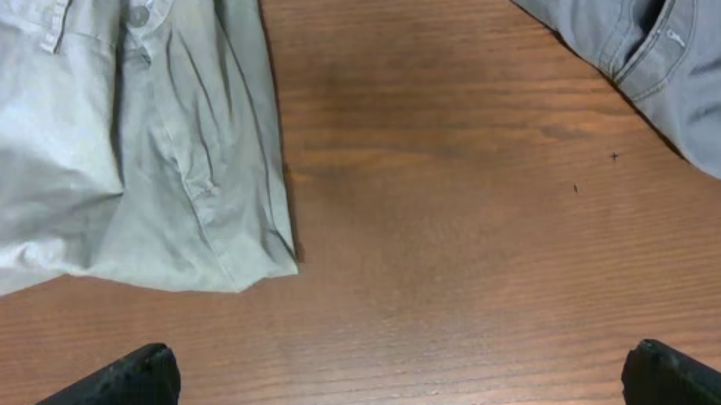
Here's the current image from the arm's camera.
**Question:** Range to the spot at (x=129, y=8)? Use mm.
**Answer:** 338 mm

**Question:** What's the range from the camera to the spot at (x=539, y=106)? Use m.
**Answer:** 0.337 m

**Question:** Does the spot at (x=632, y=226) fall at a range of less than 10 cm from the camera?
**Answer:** Nope

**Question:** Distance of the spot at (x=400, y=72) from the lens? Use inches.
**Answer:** 13.7 in

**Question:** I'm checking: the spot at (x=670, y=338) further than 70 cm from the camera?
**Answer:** Nope

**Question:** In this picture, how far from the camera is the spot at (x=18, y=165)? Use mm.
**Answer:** 318 mm

